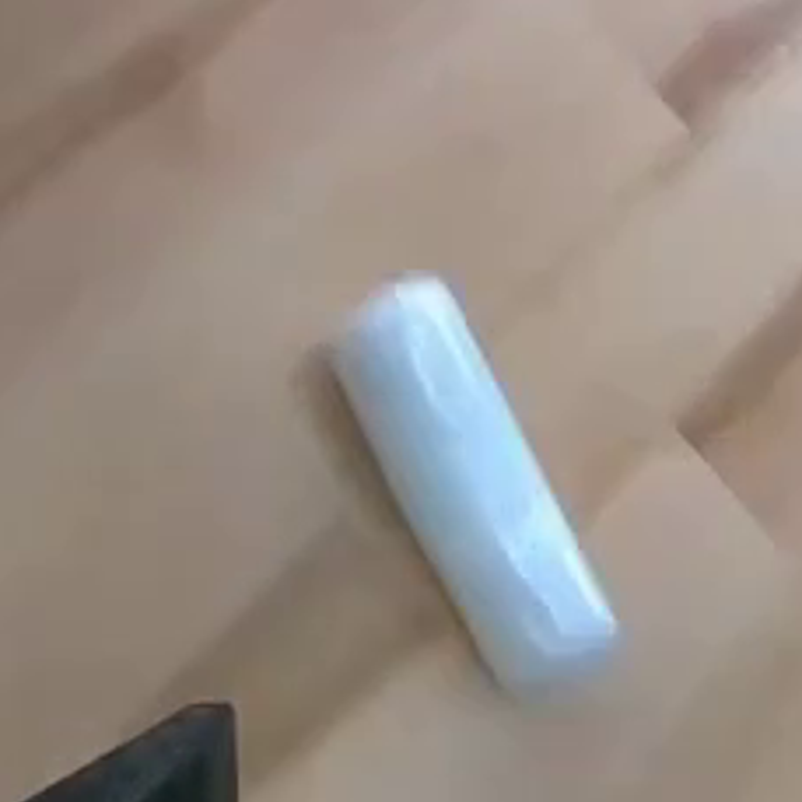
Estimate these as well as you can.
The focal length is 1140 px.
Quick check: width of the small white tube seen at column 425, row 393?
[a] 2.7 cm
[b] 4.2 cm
[a] 2.7 cm
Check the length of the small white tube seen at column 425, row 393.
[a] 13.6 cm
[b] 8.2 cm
[b] 8.2 cm
